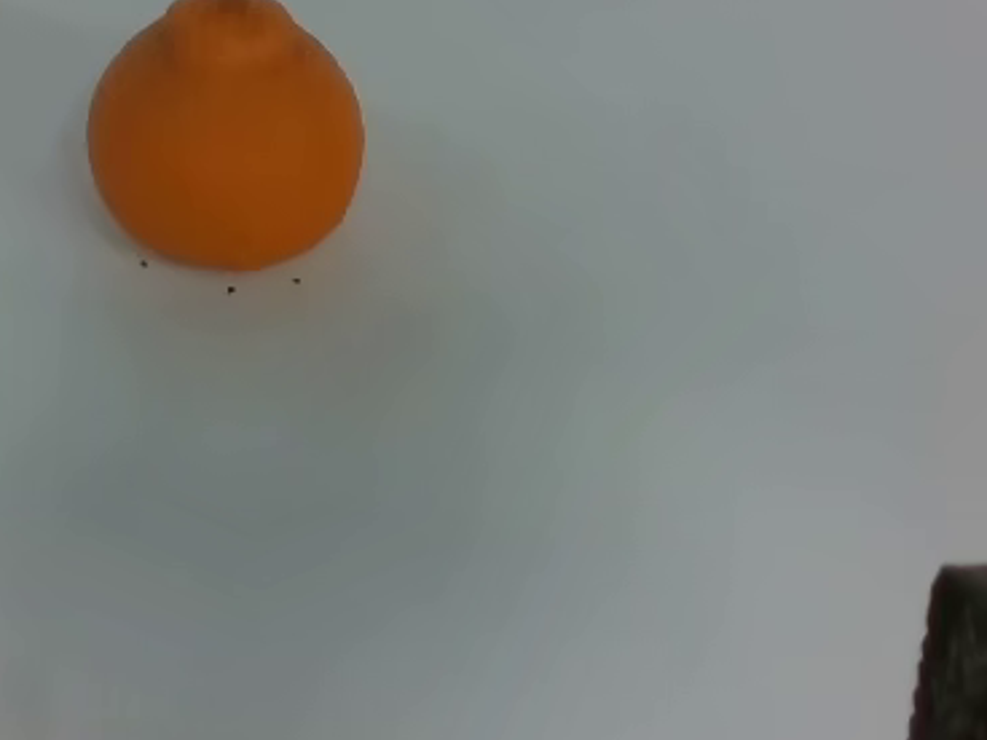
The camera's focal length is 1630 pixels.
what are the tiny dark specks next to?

the round orange fruit

Planning a pinch grasp on the upright orange at (223, 140): how wide is it? Roughly is fine.

About 8 cm.

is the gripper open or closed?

i can't tell, since only a dark bit shows at the lower right edge and it may not even be the gripper.

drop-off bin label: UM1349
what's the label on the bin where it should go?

UM1349

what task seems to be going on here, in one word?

picking

